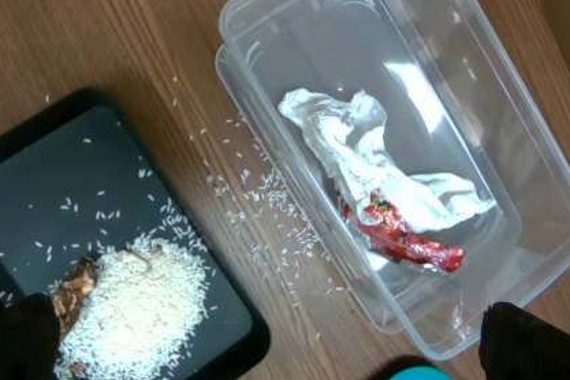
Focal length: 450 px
**Question:** The black tray near (38, 167): still ahead of the fingertips after they advance 10 cm in the direction they face?
A: No
B: Yes
**Answer:** B

**Question:** So is the black tray near (38, 167) left of the fingers, or right of them?
A: right
B: left
**Answer:** B

